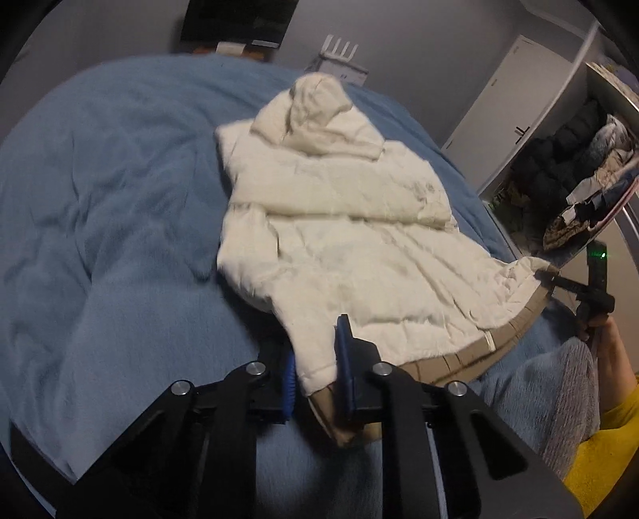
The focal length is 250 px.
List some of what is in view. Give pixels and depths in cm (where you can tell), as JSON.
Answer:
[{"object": "cream hooded puffer jacket", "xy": [343, 223], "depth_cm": 34.8}, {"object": "open wardrobe", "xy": [566, 168]}, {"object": "blue bed cover", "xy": [104, 191]}]

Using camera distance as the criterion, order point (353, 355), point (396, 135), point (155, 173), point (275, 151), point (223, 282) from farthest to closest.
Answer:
point (396, 135)
point (275, 151)
point (155, 173)
point (223, 282)
point (353, 355)

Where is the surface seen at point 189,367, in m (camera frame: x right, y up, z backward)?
(-0.112, -0.092, -0.184)

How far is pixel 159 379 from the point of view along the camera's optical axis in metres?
0.166

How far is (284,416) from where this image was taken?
6.5 cm

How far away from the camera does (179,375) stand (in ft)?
0.577

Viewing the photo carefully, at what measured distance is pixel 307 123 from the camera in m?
0.443

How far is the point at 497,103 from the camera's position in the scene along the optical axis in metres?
1.557

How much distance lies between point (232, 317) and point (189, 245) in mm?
104

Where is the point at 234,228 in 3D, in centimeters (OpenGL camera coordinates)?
(-8.8, 3.6, -25.3)

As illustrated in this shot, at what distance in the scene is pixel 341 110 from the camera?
0.490 m

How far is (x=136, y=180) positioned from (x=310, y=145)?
0.314 m

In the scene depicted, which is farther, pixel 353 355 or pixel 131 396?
pixel 131 396

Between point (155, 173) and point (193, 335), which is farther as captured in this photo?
point (155, 173)

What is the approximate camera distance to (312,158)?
43.1 centimetres

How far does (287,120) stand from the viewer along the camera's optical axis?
0.430 metres

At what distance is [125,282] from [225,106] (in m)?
0.465
